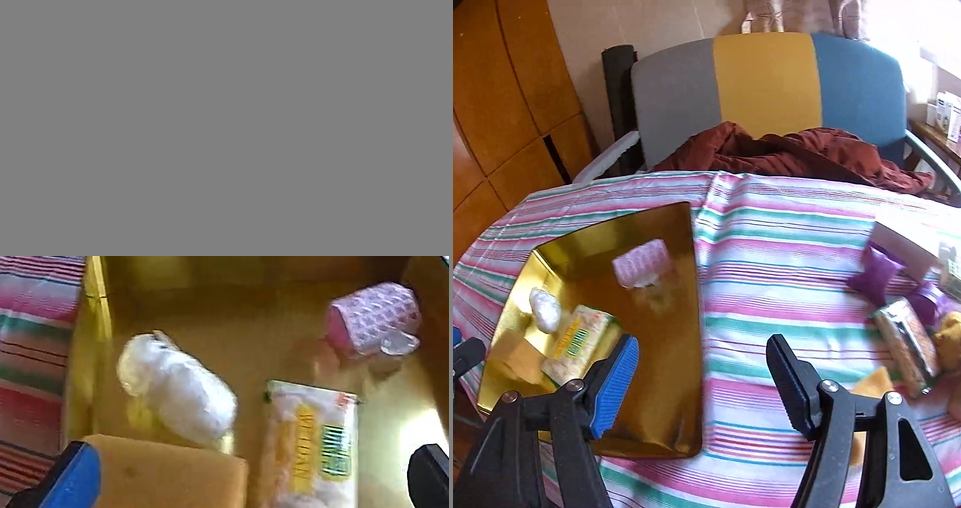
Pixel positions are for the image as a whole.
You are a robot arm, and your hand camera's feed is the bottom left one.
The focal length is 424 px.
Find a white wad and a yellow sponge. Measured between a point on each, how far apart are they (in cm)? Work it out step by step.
White wad: pixel (180, 389), depth ≈ 22.4 cm
Yellow sponge: pixel (174, 499), depth ≈ 16.2 cm
Difference across the image ≈ 3.8 cm
Depth difference = 22.4 - 16.2 = 6.2 cm
Distance = sqrt(difference across the image^2 + depth difference^2) = sqrt(3.8^2 + 6.2^2) = 7.3 cm
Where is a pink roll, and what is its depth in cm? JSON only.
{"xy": [370, 317], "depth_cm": 28.8}
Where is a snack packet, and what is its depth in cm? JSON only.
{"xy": [315, 465], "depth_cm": 21.0}
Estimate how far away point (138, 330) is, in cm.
29.6
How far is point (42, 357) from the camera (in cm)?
27.1
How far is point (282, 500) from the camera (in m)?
0.195
